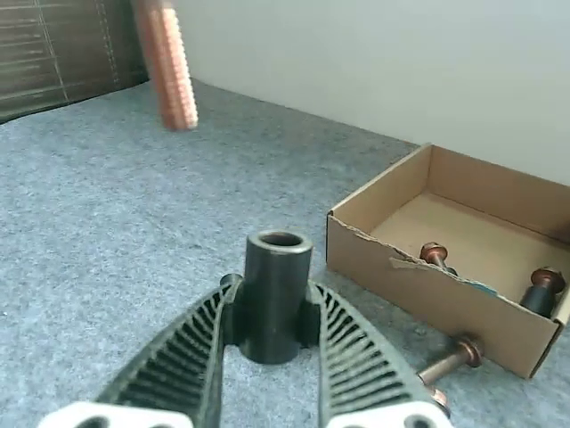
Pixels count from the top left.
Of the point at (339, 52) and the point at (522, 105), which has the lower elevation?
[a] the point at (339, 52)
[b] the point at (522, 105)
b

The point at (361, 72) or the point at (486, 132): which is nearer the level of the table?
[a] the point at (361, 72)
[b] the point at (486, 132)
b

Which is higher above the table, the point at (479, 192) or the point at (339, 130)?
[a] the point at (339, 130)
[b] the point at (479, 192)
b

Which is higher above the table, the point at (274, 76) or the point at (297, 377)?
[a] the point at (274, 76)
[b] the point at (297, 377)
a

